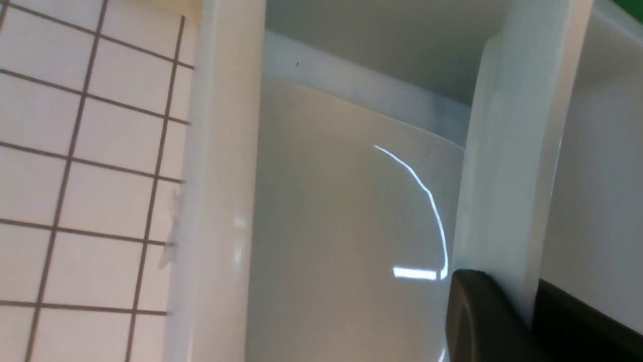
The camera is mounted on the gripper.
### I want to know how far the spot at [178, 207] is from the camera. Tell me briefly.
Close to 277 millimeters.

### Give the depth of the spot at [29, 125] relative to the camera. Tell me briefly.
It's about 243 millimeters away.

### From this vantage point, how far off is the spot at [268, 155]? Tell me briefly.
311 millimeters from the camera.

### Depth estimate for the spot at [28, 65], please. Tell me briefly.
It's 248 millimeters away.

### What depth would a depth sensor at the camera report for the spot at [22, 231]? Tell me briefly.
It's 234 millimeters away.

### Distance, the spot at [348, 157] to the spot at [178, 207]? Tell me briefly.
Straight line: 135 millimeters.

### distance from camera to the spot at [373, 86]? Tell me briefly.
About 373 millimeters from the camera.

